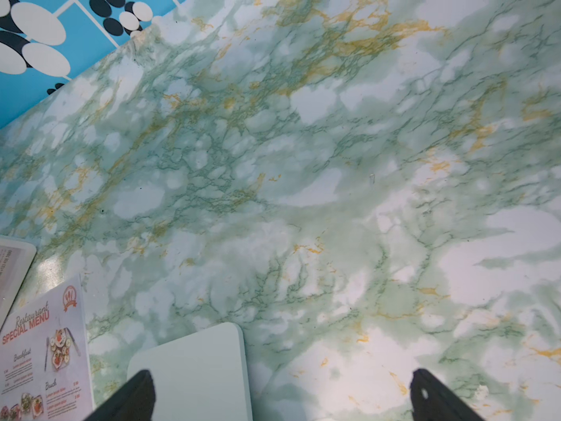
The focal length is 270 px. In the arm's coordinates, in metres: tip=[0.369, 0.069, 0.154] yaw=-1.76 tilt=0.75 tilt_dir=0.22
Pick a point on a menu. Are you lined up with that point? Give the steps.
Menu: pixel (42, 368)
Spot straight below the gripper: (335, 334)
Error right in the image ~ -0.382 m
Error up in the image ~ -0.061 m
Image right, in the arm's axes = (cos(yaw), sin(yaw)) = (cos(-1.76), sin(-1.76)) = (-0.188, -0.982)
Image up, in the arm's axes = (-sin(yaw), cos(yaw)) = (0.982, -0.188)
Move = error right * image right + error up * image up = -0.382 * (-0.188, -0.982) + (-0.061) * (0.982, -0.188) = (0.012, 0.387) m
Goal = tip + move = (0.369, 0.069) + (0.012, 0.387) = (0.381, 0.456) m
Distance to move = sqrt(0.012**2 + 0.387**2) = 0.387 m
Lined up (within 0.02 m)? 0.387 >= 0.02, so no
